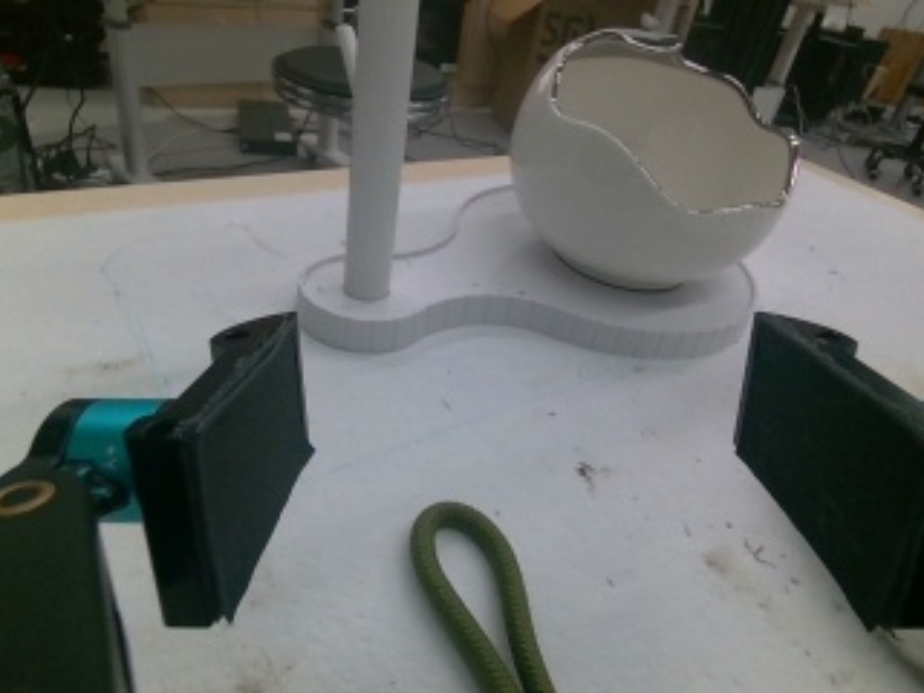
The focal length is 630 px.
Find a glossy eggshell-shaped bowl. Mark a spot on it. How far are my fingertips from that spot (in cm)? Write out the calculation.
Where the fingertips would meet: pixel (525, 381), depth ≈ 11.2 cm
Glossy eggshell-shaped bowl: pixel (682, 209), depth ≈ 25.5 cm
Ahead = object depth - fingertip depth = 25.5 - 11.2 = 14.3 cm
Right of the fingertips ≈ 7.8 cm
Down from the fingertips ≈ -6.2 cm
Total distance = √(ahead² + right² + down²) = √(14.3² + 7.8² + (-6.2)²) = 17.4 cm
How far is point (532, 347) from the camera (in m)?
0.278
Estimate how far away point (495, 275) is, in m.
0.299
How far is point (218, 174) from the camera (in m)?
1.906
